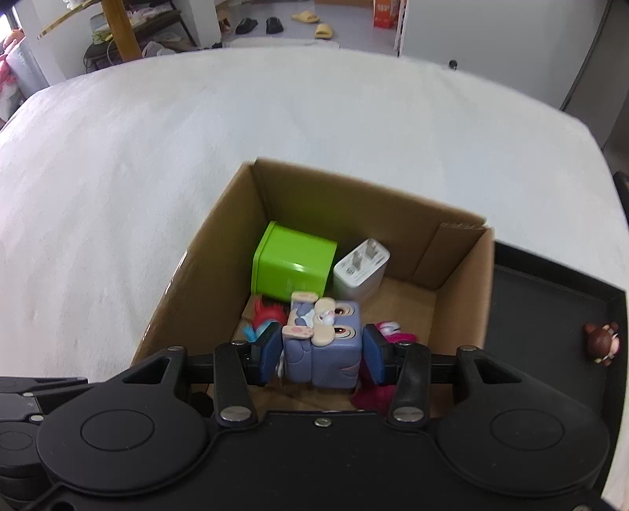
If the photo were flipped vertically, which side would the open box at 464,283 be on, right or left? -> Right.
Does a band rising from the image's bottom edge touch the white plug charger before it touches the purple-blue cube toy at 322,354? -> No.
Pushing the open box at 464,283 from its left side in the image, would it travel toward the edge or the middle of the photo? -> The edge.
